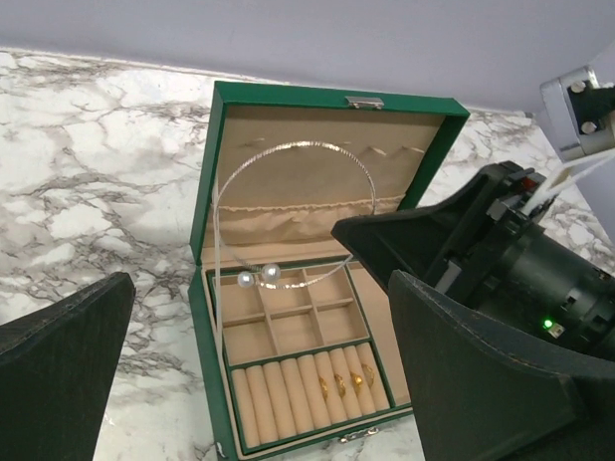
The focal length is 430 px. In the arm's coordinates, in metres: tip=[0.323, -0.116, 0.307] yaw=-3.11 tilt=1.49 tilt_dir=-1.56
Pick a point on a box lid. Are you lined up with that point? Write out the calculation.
Box lid: pixel (302, 189)
Where the gripper would land, going straight down: (167, 431)
Offset right in the picture ≈ 0.082 m
Offset up in the picture ≈ 0.191 m
Picture right, in the arm's axes = (cos(yaw), sin(yaw)) = (cos(-3.11), sin(-3.11)) = (-1.000, -0.032)
Picture up, in the arm's axes = (-sin(yaw), cos(yaw)) = (0.032, -1.000)
Move = offset right * picture right + offset up * picture up = 0.082 * (-1.000, -0.032) + 0.191 * (0.032, -1.000) = (-0.076, -0.194) m
Goal = tip + move = (0.323, -0.116) + (-0.076, -0.194) = (0.247, -0.310) m
Length of the move = sqrt((-0.076)^2 + (-0.194)^2) = 0.208 m
Lined up (within 0.02 m)? 0.208 >= 0.02, so no
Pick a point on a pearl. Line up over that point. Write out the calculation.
Pearl: pixel (246, 277)
Where the gripper would land, going straight down: (167, 431)
Offset right in the picture ≈ 0.050 m
Offset up in the picture ≈ 0.128 m
Picture right, in the arm's axes = (cos(yaw), sin(yaw)) = (cos(-3.11), sin(-3.11)) = (-1.000, -0.032)
Picture up, in the arm's axes = (-sin(yaw), cos(yaw)) = (0.032, -1.000)
Move = offset right * picture right + offset up * picture up = 0.050 * (-1.000, -0.032) + 0.128 * (0.032, -1.000) = (-0.046, -0.130) m
Goal = tip + move = (0.323, -0.116) + (-0.046, -0.130) = (0.277, -0.246) m
Length of the move = sqrt((-0.046)^2 + (-0.130)^2) = 0.138 m
Lined up to begin with (within 0.02 m)? 0.138 >= 0.02, so no
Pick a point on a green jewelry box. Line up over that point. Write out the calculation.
Green jewelry box: pixel (304, 376)
Where the gripper would land, going straight down: (167, 431)
Offset right in the picture ≈ 0.108 m
Offset up in the picture ≈ 0.041 m
Picture right, in the arm's axes = (cos(yaw), sin(yaw)) = (cos(-3.11), sin(-3.11)) = (-1.000, -0.032)
Picture up, in the arm's axes = (-sin(yaw), cos(yaw)) = (0.032, -1.000)
Move = offset right * picture right + offset up * picture up = 0.108 * (-1.000, -0.032) + 0.041 * (0.032, -1.000) = (-0.107, -0.044) m
Goal = tip + move = (0.323, -0.116) + (-0.107, -0.044) = (0.216, -0.160) m
Length of the move = sqrt((-0.107)^2 + (-0.044)^2) = 0.116 m
Lined up to begin with (within 0.02 m)? 0.116 >= 0.02, so no
